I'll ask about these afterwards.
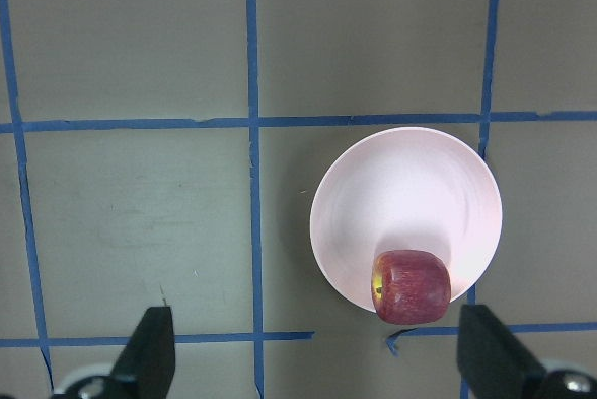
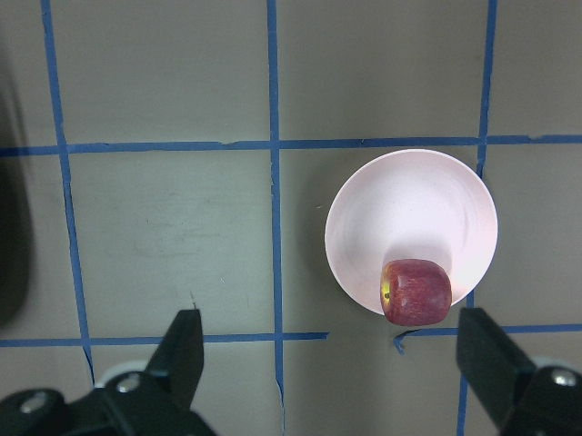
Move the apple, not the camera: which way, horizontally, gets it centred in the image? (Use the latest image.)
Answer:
left
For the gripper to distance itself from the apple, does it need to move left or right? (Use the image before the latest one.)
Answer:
left
